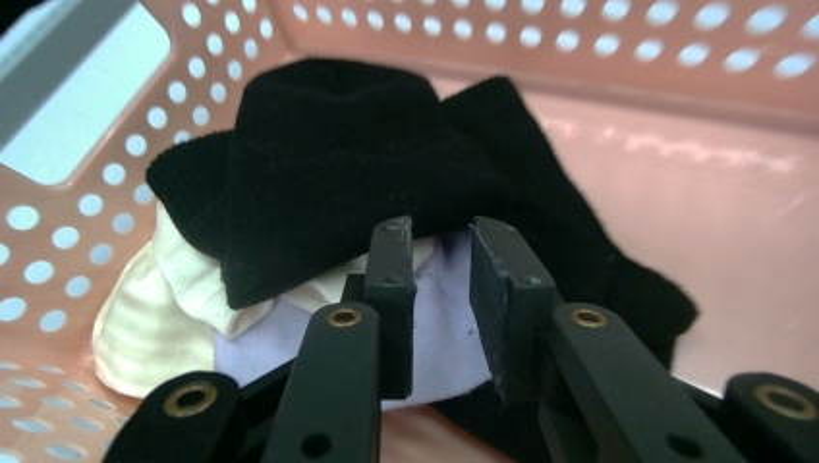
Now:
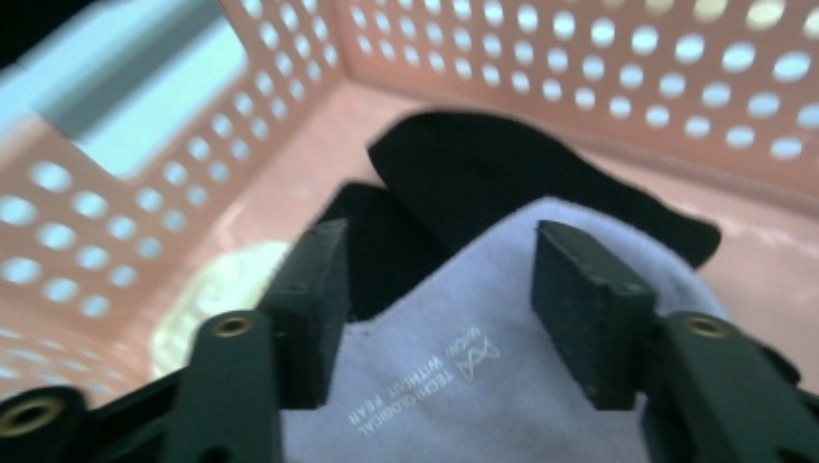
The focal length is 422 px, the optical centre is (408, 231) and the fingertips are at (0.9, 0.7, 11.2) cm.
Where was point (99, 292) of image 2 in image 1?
[52, 305]
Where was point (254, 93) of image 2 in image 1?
[187, 80]
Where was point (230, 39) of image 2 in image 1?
[151, 26]
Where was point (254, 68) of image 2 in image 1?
[181, 53]
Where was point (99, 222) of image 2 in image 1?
[38, 235]
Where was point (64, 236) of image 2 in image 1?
[5, 254]
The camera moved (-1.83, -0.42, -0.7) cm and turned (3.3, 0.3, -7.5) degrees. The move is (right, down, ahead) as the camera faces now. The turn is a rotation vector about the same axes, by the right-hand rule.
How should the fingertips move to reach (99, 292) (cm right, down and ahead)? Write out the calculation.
Same point in image 1: (52, 305)
Lens distortion: small
With the camera's turn undone = (52, 305) rotated by (-3.3, -0.3, 7.5) degrees = (37, 282)
Shift in x = 37 - 99 = -62 px
Pixels from centre = 37 - 408 = -371 px
Depth = (focal length * move right - pixels from centre * move ahead) / shift = (422 * (-1.83) - (-371) * (-0.7)) / (-62) = (-772.26 - 259.7) / (-62) = -1031.96 / (-62) = 16.6 cm
Right of the camera = (x - centre x) * depth / focal length = (99 - 408) * 16.6 / 422 = -12.2 cm
Down from the camera = (y - centre y) * depth / focal length = (292 - 231) * 16.6 / 422 = 2.4 cm
Offset = (right, down, depth) - fingertips = (-12.2, 2.4, 16.6) - (0.9, 0.7, 11.2) = (-13.1, 1.7, 5.4) cm
Would the fingertips close on that exact spot? no
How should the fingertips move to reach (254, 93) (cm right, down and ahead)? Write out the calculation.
Same point in image 1: (187, 80)
Lens distortion: small
With the camera's turn undone = (187, 80) rotated by (-3.3, -0.3, 7.5) degrees = (208, 80)
Shift in x = 208 - 254 = -46 px
Pixels from centre = 208 - 408 = -200 px
Depth = (focal length * move right - pixels from centre * move ahead) / shift = (422 * (-1.83) - (-200) * (-0.7)) / (-46) = (-772.26 - 140) / (-46) = -912.26 / (-46) = 19.8 cm
Right of the camera = (x - centre x) * depth / focal length = (254 - 408) * 19.8 / 422 = -7.2 cm
Down from the camera = (y - centre y) * depth / focal length = (93 - 231) * 19.8 / 422 = -6.5 cm
Offset = (right, down, depth) - fingertips = (-7.2, -6.5, 19.8) - (0.9, 0.7, 11.2) = (-8.1, -7.2, 8.6) cm
Would the fingertips close on that exact spot? no
